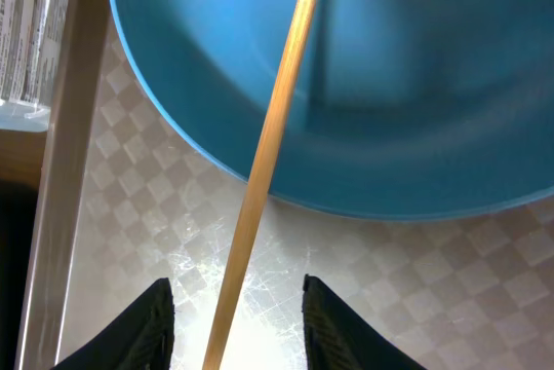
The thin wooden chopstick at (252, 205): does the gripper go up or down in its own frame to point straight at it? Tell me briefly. You'd move up.
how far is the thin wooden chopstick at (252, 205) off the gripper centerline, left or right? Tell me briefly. Best guess: 0.7 centimeters right.
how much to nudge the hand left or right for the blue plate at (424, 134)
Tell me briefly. 8.1 centimeters right.
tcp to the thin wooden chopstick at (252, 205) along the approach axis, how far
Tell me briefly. Approximately 2.1 centimeters.
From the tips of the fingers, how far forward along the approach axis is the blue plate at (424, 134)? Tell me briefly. Something like 6.4 centimeters.
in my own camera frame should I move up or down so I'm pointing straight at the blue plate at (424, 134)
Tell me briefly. Up in the wrist-cam view.
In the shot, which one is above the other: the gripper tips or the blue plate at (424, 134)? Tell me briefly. The blue plate at (424, 134) appears above the gripper tips in the shot.
